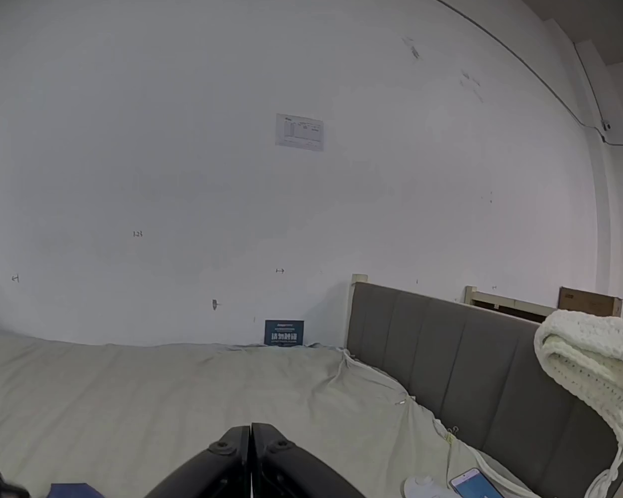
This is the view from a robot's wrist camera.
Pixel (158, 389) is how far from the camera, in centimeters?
62.0
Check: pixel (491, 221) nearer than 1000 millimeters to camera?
No.
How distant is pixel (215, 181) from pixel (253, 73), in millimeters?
582
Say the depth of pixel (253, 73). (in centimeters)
120.4
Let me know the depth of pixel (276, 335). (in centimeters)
120.3
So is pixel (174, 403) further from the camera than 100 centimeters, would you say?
No.
